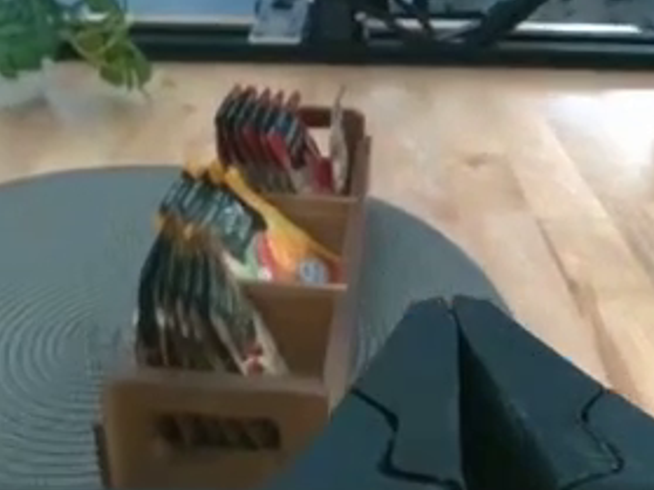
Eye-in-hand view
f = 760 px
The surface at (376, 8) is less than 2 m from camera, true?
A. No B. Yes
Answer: B
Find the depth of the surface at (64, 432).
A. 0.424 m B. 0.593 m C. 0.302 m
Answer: C
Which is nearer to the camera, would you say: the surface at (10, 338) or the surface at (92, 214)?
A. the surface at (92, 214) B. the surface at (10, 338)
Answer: B
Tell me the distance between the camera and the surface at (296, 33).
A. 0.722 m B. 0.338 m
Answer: A
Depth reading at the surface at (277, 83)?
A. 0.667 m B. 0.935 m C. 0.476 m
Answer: A
